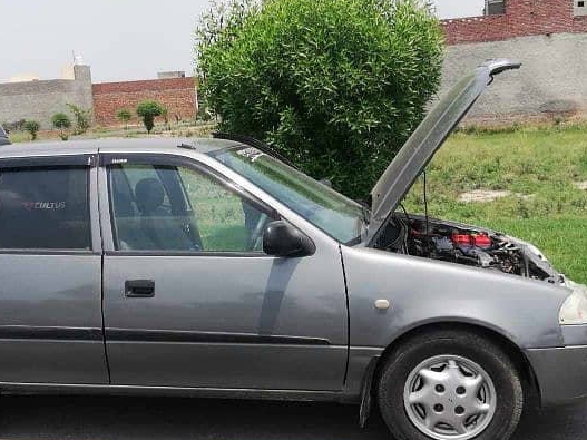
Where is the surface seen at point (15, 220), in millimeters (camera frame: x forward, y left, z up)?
(4437, 1635, -2)

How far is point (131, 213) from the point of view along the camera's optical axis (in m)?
4.39

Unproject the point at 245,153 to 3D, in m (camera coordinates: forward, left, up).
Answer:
(5.04, 0.32, 0.44)

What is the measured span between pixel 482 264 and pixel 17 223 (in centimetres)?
276

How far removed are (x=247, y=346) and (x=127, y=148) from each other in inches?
55.0

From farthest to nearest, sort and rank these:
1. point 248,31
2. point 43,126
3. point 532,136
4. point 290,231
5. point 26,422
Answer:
point 43,126 → point 532,136 → point 248,31 → point 26,422 → point 290,231

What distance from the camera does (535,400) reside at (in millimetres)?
4209

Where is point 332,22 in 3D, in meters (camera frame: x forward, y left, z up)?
(8.80, -0.45, 2.27)

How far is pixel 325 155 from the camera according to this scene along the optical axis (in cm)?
951

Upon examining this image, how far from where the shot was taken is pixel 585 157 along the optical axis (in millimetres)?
17545

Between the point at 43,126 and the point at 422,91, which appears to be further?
the point at 43,126

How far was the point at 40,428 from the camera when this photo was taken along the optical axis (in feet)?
15.3

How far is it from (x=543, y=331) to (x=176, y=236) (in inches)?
78.8

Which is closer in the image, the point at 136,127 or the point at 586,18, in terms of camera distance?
the point at 586,18

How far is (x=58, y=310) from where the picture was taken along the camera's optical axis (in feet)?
13.9

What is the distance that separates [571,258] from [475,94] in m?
4.31

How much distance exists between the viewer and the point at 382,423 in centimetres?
469

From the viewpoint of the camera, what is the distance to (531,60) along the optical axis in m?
26.4

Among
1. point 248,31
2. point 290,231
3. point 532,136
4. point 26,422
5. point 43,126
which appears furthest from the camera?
point 43,126

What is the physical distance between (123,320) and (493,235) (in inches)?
105

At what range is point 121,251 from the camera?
4275 mm

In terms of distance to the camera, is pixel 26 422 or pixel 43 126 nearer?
pixel 26 422

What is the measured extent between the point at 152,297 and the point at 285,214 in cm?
86
